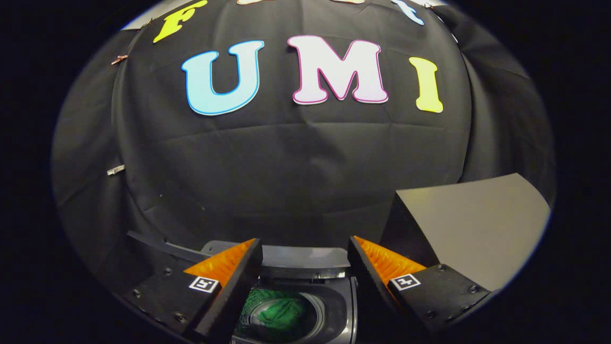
### Depth check: which is nearer the camera, the point at (339, 112) or the point at (315, 215)?
the point at (339, 112)

### Depth check: which is nearer the camera, the point at (292, 74) or the point at (453, 177)?
the point at (292, 74)

### Depth check: which is nearer the camera, the point at (395, 162) or the point at (211, 131)?
the point at (211, 131)

